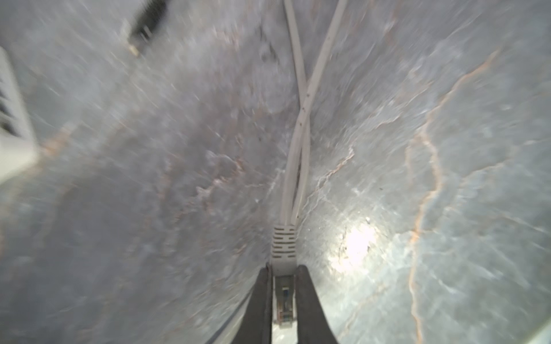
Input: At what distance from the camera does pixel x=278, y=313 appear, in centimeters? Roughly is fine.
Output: approximately 9 centimeters
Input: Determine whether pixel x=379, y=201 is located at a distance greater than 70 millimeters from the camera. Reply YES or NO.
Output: YES
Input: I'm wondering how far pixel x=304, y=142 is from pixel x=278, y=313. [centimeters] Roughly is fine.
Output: approximately 10 centimeters
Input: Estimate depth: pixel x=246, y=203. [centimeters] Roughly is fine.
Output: approximately 14 centimeters
